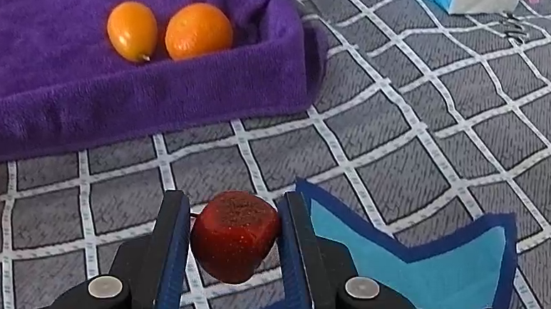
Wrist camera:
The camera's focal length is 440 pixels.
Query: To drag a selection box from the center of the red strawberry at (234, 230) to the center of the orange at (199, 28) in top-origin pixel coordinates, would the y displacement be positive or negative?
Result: Negative.
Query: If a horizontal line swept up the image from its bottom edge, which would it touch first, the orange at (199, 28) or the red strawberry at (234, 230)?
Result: The red strawberry.
